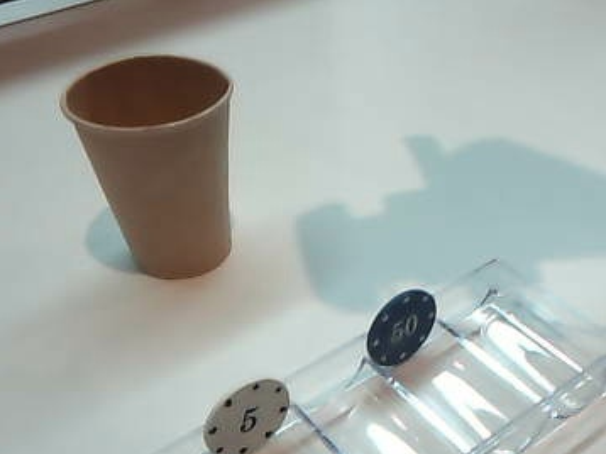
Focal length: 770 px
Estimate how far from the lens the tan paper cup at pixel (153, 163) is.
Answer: 33.9 cm, roughly.
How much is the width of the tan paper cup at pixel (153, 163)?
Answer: Approximately 6.1 cm.
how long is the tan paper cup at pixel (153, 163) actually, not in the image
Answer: About 10.8 cm.
